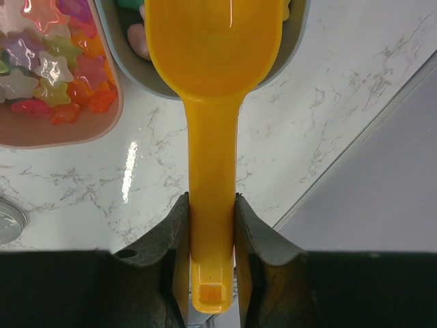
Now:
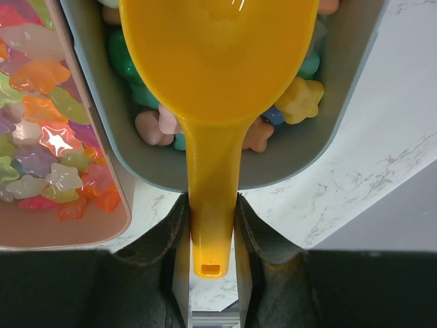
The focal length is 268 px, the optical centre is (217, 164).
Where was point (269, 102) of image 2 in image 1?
moved
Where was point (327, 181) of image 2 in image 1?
[324, 84]
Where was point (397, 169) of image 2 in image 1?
[395, 65]
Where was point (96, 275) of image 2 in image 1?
on the gripper
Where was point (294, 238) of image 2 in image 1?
[297, 166]
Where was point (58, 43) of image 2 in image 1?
out of view
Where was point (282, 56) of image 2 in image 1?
out of view
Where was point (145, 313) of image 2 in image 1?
on the gripper
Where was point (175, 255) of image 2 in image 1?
on the gripper
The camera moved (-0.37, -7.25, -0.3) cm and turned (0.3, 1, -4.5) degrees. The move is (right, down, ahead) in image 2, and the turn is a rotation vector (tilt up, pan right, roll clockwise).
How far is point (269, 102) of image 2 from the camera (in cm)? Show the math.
In image 1: it moved, so can't triangulate
Estimated depth: about 8.2 cm
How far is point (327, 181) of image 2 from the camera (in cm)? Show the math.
In image 1: (324, 84)
Lens distortion: small
Corrected for the turn = (324, 84) rotated by (-0.3, -1, 4.5) degrees = (324, 94)
Parallax in y = 94 - 181 = -87 px
Pixels from centre = 94 - 164 = -70 px
Depth = (focal length * move down - pixels from centre * move ahead) / parallax = (268 * (-7.25) - (-70) * (-0.3)) / (-87) = (-1943 - 21) / (-87) = -1964 / (-87) = 22.6 cm
